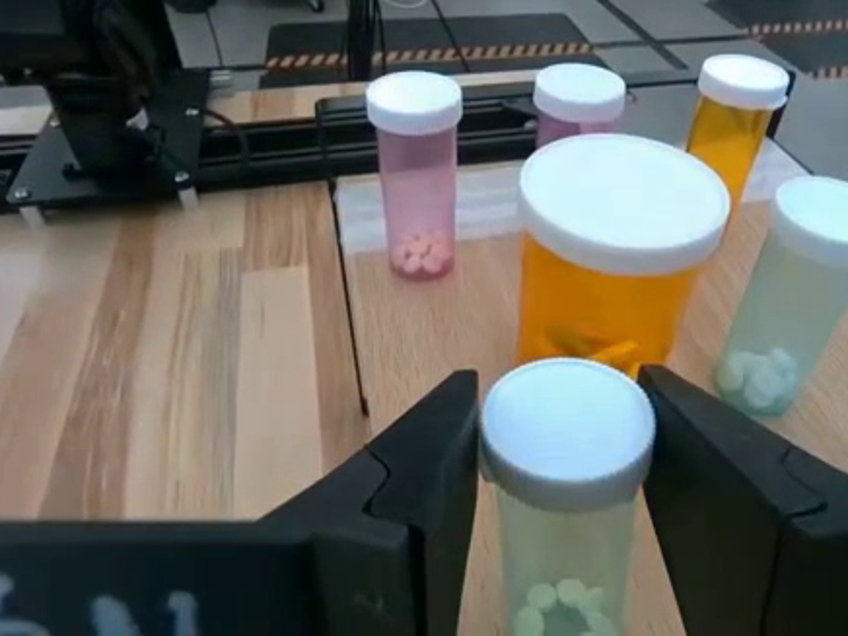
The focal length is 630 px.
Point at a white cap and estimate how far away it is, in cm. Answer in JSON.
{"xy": [623, 199], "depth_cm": 13.4}
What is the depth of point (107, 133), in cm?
45.1
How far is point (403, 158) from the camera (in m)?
0.18
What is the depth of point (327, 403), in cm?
35.2
